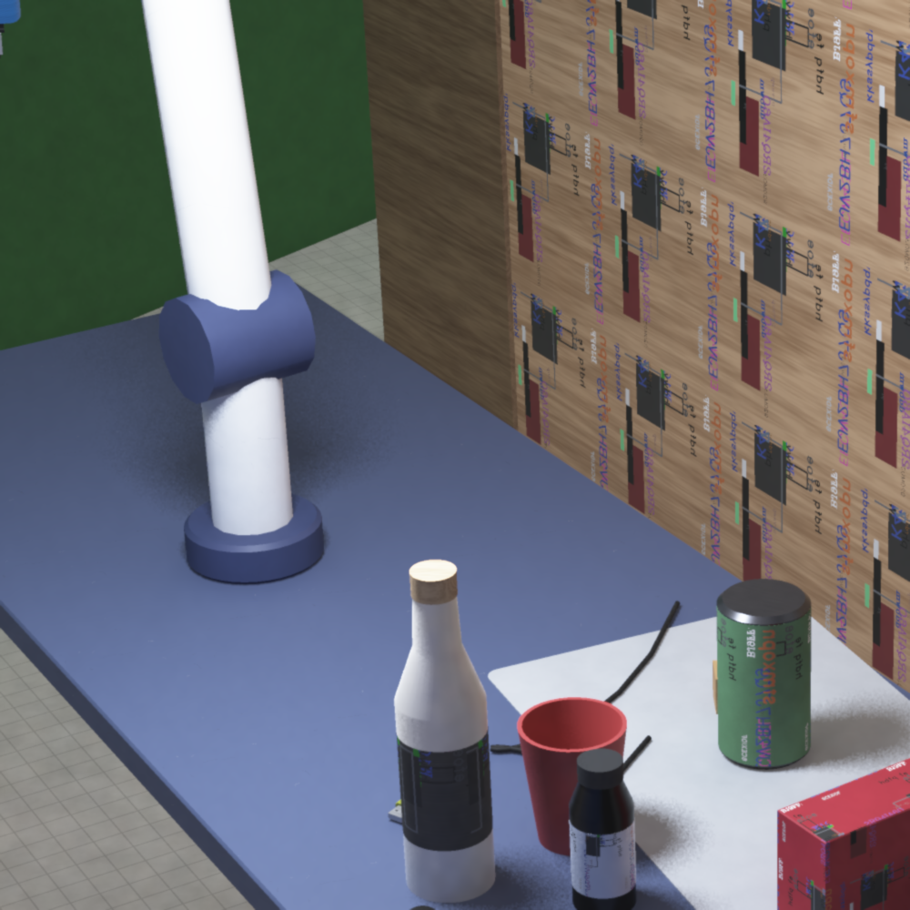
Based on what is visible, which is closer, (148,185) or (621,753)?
(621,753)

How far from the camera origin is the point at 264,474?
2322mm

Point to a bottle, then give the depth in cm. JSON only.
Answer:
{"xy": [602, 834], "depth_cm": 184.3}

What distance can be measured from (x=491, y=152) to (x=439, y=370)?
503 millimetres

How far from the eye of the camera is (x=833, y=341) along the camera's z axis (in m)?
2.582

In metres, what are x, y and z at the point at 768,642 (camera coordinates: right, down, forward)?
(0.217, 0.130, 1.981)

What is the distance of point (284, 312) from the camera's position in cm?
228.0

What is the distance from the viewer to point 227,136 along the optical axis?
222.6 centimetres

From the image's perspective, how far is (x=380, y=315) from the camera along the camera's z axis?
205.29 inches

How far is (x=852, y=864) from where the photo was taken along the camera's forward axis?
1813 millimetres

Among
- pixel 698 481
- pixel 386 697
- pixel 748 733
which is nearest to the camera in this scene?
pixel 748 733

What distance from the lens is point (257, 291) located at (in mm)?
2269

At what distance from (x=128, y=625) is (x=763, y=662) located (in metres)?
0.557

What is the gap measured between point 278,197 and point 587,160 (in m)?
2.617

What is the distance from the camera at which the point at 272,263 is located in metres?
5.490

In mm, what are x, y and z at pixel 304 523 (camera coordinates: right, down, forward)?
(-124, 57, 2355)

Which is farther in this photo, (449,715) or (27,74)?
(27,74)

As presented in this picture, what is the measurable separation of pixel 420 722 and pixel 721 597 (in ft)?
0.910
